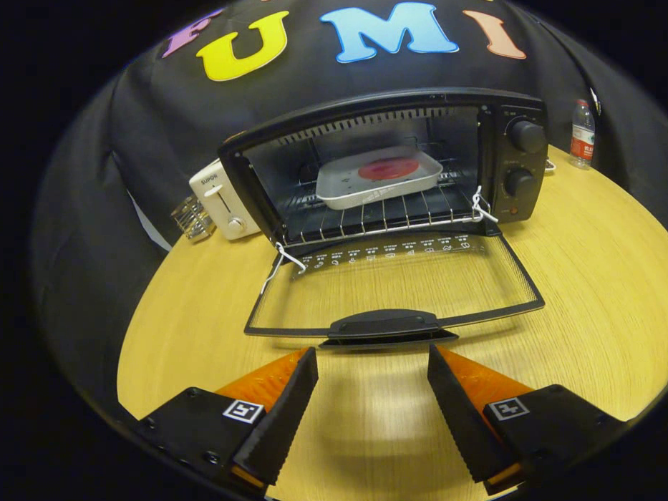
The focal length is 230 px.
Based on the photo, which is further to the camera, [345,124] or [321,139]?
[321,139]

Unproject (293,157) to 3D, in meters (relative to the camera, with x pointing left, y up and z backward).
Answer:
(0.067, 0.165, -0.335)

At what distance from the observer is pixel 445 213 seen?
0.699ft

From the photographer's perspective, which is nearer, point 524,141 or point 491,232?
point 524,141

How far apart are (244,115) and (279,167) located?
1.480 ft

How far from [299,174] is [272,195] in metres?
0.131

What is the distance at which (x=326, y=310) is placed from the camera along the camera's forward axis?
23.9 centimetres

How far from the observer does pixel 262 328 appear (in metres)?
0.198

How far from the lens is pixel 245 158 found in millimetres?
205

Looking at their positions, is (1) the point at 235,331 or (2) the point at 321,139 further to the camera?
(2) the point at 321,139

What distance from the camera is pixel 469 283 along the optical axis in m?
0.204

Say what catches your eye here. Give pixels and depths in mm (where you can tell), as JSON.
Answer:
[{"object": "black toaster oven", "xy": [383, 167]}, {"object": "tabletop", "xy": [592, 281]}, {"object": "door handle", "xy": [383, 323], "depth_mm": 156}]

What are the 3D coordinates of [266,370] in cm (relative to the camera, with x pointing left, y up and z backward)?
(4.2, -7.6, -11.4)

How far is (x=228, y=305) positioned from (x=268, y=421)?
0.875ft

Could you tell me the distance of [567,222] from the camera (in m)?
0.201

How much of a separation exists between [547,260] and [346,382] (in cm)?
25.9

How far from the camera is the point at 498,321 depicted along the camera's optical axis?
0.533 feet

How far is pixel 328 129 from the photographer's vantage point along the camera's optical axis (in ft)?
0.589
